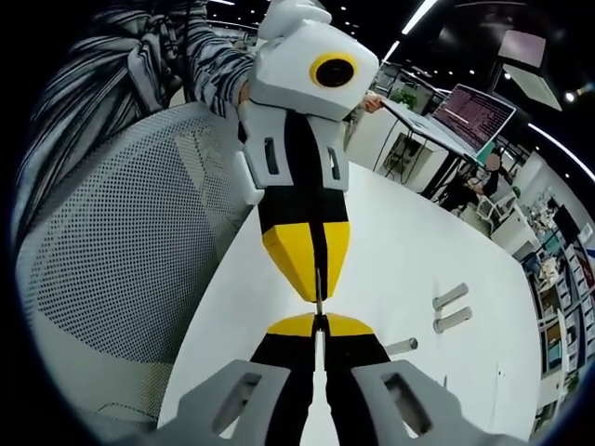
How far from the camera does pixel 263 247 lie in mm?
250

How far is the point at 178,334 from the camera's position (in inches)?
7.00

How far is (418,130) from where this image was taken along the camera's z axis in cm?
36.5

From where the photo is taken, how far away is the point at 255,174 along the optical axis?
0.10m

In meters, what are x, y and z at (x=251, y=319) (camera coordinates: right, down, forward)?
(-0.061, 0.098, 0.188)

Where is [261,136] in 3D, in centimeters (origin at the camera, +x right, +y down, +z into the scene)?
(-2.8, -5.4, 10.5)

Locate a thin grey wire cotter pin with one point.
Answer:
(319, 299)

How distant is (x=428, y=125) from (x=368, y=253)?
46.1cm

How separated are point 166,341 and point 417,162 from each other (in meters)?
2.30

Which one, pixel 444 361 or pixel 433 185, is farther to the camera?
pixel 433 185

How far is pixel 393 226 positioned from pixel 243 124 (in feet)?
1.08

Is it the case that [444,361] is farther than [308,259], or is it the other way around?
[444,361]

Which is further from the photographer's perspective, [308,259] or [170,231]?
[170,231]

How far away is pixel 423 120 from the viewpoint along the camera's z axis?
526 mm

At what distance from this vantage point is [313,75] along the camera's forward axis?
8.7 centimetres

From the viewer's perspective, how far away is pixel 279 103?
0.11 meters

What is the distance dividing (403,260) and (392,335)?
0.448 feet

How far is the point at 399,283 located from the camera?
0.27 metres
